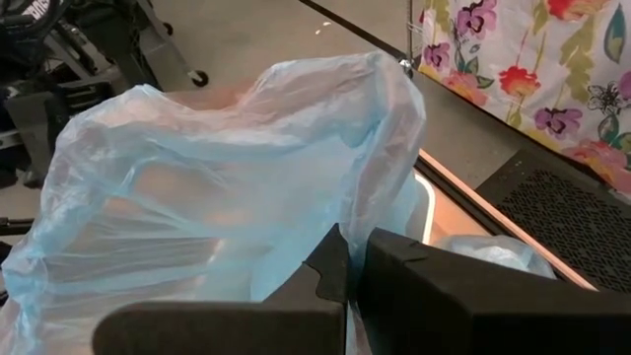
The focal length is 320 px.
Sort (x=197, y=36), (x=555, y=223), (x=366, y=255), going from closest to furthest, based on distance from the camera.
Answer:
1. (x=366, y=255)
2. (x=555, y=223)
3. (x=197, y=36)

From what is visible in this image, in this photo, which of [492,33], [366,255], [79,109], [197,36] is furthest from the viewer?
[197,36]

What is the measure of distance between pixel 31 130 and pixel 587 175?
1.630m

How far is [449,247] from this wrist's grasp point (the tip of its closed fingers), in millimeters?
391

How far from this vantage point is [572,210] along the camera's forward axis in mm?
763

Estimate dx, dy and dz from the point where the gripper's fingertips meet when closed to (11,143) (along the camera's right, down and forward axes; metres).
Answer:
(-0.226, -0.044, 0.114)

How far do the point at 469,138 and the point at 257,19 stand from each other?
2.250 m

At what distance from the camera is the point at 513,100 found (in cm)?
133.6

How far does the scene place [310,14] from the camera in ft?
9.094

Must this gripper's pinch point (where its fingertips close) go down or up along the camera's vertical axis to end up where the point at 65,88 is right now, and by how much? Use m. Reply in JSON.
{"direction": "up", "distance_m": 0.091}

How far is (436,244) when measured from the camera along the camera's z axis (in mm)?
543

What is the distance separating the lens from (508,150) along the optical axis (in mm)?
1539

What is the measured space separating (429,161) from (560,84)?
0.860m

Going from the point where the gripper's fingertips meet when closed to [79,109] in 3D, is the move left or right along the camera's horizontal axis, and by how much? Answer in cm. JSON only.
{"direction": "left", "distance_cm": 20.6}

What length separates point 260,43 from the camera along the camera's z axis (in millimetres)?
2674

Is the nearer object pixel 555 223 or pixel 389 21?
pixel 555 223

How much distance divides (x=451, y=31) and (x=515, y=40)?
308mm

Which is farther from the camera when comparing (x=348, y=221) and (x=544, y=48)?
(x=544, y=48)

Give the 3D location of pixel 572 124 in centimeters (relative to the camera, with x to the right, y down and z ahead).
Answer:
(94.2, -20.3, 116.2)

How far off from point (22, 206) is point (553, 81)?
2997mm

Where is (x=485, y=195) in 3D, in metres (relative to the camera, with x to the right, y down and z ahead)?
(0.445, 0.041, 0.833)

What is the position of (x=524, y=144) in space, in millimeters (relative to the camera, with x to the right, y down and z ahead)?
(1008, -173, 1536)

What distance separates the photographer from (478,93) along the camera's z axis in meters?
1.485

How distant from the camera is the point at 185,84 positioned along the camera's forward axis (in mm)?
2507

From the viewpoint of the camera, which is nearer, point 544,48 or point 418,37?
point 544,48

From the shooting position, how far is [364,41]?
236.9cm

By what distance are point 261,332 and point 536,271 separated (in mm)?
476
